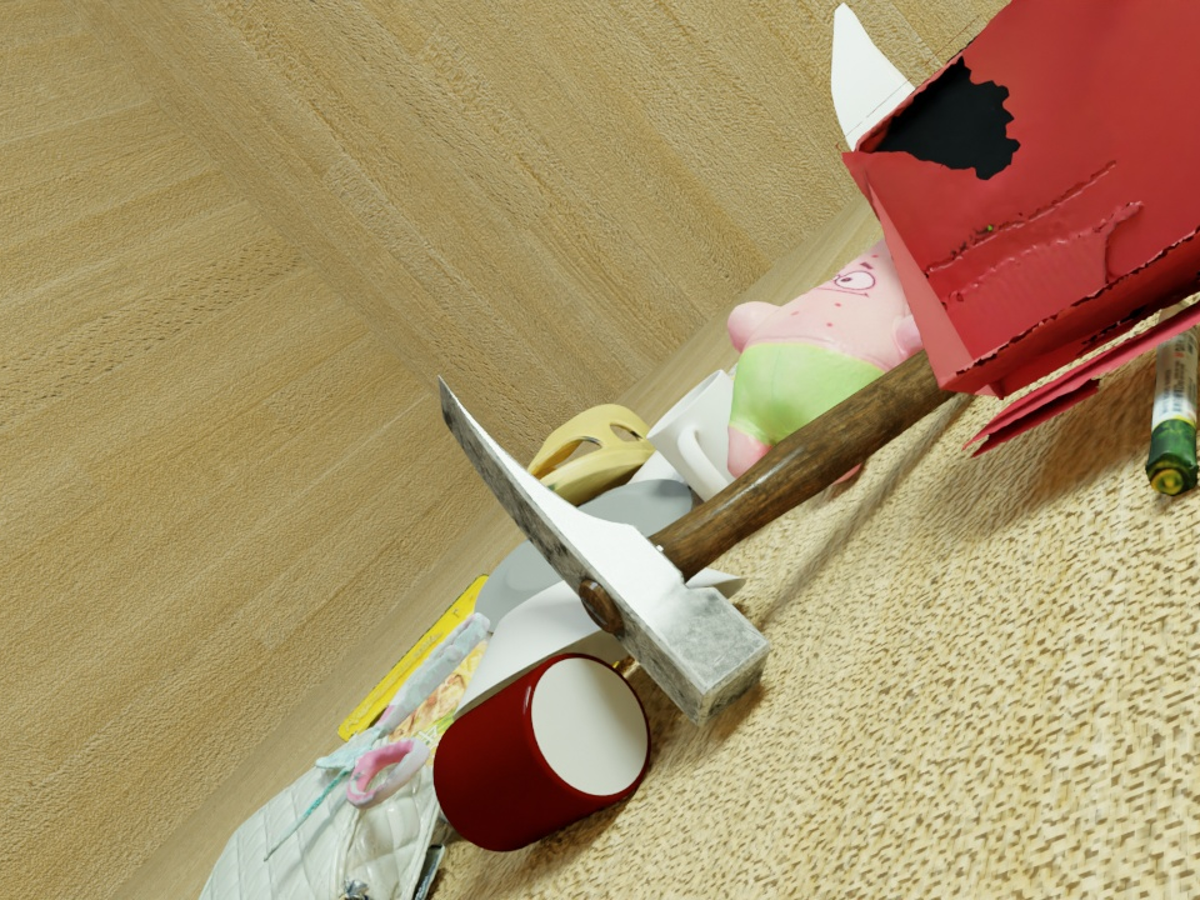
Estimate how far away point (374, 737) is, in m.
0.62
